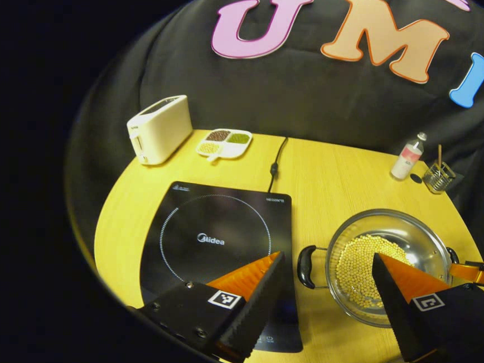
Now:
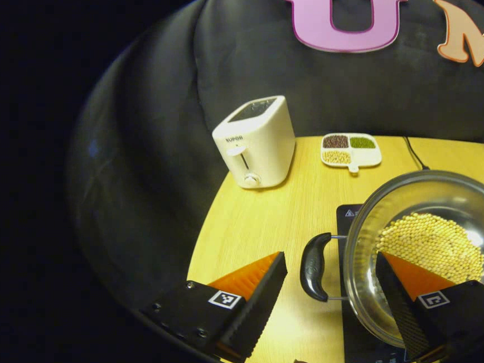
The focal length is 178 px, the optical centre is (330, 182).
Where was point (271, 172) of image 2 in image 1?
[155, 154]
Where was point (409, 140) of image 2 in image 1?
[287, 140]
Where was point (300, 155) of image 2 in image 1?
[188, 144]
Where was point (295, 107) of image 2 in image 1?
[199, 105]
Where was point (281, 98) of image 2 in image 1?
[182, 98]
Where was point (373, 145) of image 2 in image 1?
[245, 141]
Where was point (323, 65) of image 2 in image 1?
[221, 70]
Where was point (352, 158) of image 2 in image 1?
[219, 150]
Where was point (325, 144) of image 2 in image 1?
[208, 137]
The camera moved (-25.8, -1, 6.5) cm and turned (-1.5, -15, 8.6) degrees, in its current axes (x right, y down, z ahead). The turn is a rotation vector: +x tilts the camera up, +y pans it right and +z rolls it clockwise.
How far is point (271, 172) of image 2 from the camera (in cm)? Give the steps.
Match in image 1: (155, 154)
Lens distortion: too large to triangulate
Depth ≈ 32.8 cm
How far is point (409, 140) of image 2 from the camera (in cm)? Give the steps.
Match in image 1: (287, 140)
Lens distortion: too large to triangulate
Depth ≈ 51.3 cm
